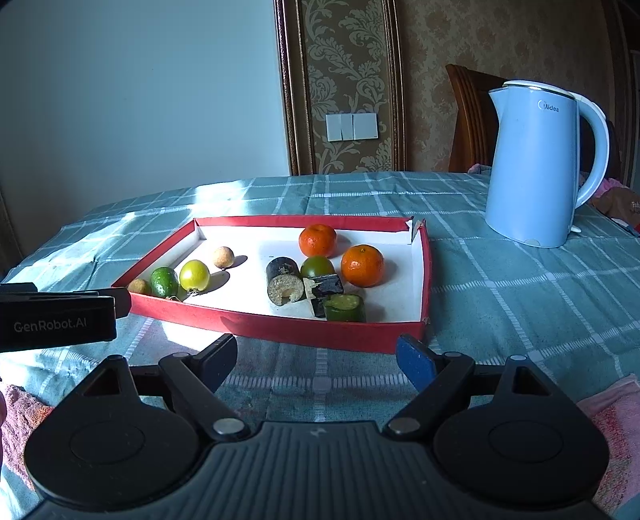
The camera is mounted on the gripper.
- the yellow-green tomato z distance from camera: 293 mm.
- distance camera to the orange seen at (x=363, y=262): 282 mm.
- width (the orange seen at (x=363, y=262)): 42 mm.
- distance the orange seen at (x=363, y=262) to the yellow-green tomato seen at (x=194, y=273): 172 mm.
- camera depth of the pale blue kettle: 323 mm.
